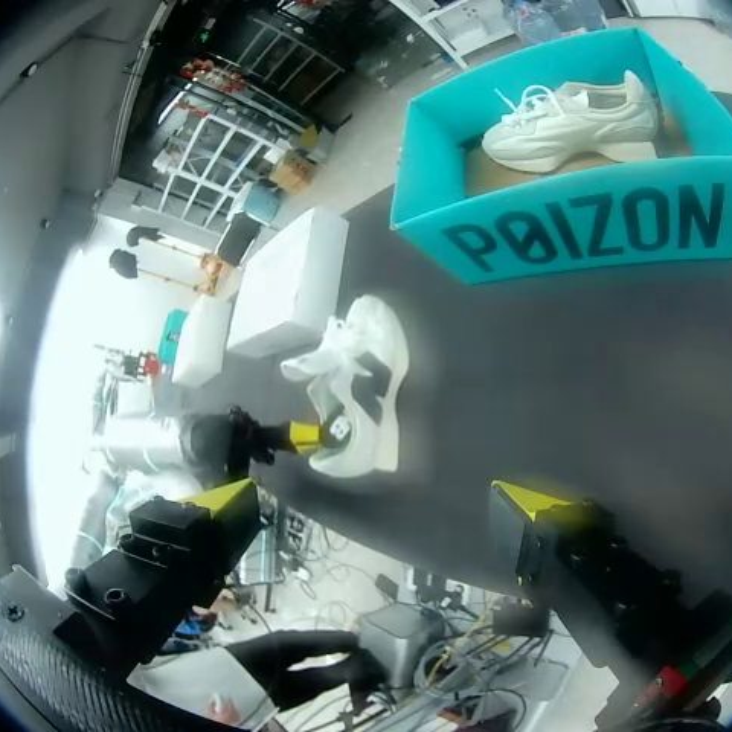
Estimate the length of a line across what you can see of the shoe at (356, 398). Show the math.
Physical size ≈ 24.0 cm
Edge pixels: (332, 318), (378, 469)
Size in the image = sqrt((378 - 332)^2 + (469 - 318)^2) = 158 px
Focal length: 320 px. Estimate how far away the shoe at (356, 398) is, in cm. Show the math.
Depth = focal length * physical size / size in the image = 320 * 24.0 / 158 = 48.6 cm
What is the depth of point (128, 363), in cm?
141.1
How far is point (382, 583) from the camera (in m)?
1.288
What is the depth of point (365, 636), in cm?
90.7
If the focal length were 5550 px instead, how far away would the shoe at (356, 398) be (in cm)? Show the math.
Depth = focal length * physical size / size in the image = 5550 * 24.0 / 158 = 843.0 cm
